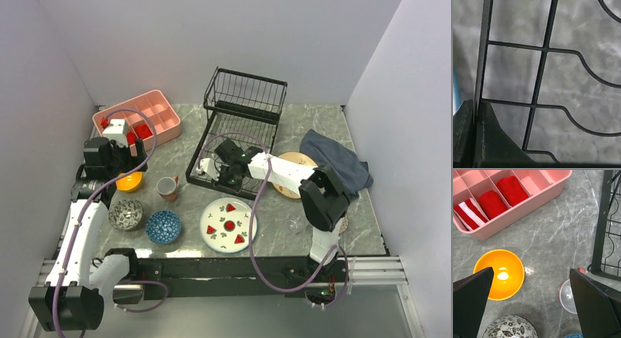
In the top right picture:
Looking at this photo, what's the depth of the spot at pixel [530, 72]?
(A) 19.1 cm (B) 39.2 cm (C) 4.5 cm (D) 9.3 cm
(A) 19.1 cm
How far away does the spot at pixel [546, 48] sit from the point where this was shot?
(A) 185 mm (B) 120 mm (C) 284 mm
(A) 185 mm
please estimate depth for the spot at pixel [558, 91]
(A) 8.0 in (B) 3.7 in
(A) 8.0 in
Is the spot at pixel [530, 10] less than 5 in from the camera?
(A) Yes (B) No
(B) No
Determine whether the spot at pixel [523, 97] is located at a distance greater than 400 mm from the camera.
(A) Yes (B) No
(B) No
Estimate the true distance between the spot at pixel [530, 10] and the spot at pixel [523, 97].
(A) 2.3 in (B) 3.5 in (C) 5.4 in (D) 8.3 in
(A) 2.3 in
